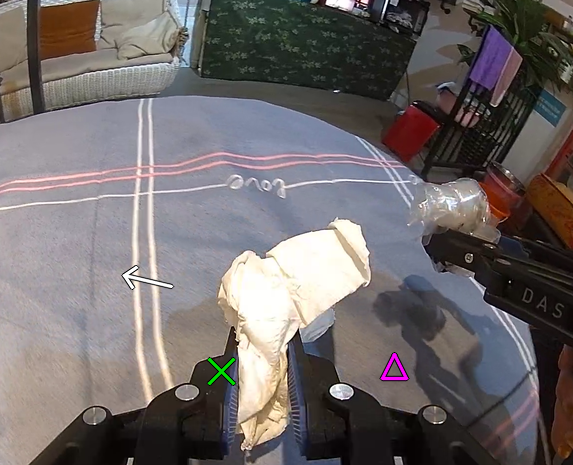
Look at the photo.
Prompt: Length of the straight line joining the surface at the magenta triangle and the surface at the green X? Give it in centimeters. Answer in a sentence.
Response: In the real scene, the surface at the magenta triangle and the surface at the green X are separated by 15.3cm, point to point.

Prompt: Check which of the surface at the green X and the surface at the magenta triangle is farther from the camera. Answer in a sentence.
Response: Of the surface at the green X and the surface at the magenta triangle, the more remote from the camera is the surface at the magenta triangle.

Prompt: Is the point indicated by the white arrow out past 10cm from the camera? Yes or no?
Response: yes

